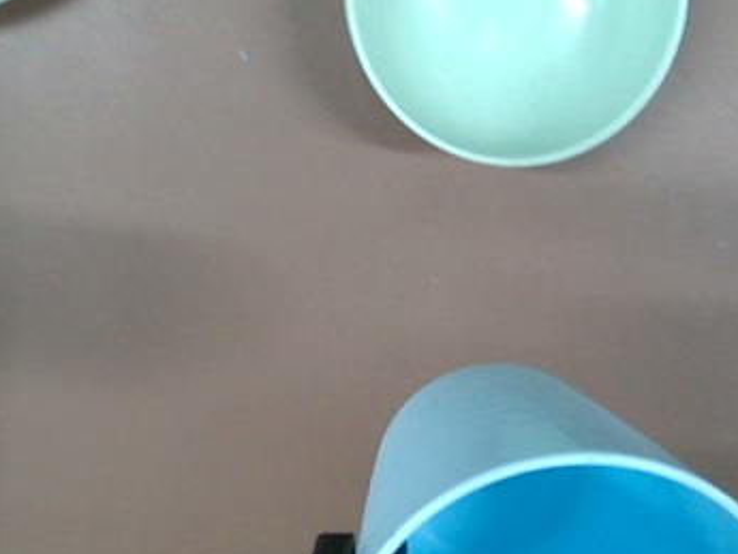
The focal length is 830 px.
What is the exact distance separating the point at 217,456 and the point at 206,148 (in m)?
0.152

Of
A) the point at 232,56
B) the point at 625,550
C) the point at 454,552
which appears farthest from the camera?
the point at 232,56

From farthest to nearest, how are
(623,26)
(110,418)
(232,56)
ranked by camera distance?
(110,418), (232,56), (623,26)

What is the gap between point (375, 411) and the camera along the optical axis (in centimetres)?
41.5

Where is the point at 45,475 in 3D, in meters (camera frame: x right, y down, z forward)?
(-0.161, 0.100, 0.418)

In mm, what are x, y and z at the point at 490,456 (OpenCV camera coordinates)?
(20, 29, 131)

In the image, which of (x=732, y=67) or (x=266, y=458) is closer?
(x=732, y=67)

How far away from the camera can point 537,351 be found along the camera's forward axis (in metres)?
0.410

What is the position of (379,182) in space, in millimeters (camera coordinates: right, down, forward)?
(5, -44, 391)

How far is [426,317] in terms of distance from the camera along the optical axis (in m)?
0.406

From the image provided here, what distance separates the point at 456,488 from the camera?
12.3 centimetres

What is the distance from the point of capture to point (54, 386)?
0.408m

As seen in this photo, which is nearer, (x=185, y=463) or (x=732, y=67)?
(x=732, y=67)

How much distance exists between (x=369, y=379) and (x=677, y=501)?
0.250 m

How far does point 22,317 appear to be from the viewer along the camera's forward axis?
1.316 ft

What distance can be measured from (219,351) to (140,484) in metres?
0.081

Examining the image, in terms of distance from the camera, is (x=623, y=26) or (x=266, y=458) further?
(x=266, y=458)

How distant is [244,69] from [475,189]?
0.119 m

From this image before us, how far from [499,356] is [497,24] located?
157 millimetres

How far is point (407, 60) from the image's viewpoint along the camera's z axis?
1.157ft

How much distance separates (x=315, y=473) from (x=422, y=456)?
0.918 ft

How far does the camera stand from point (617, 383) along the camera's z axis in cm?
41.5

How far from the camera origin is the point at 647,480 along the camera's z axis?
0.602ft
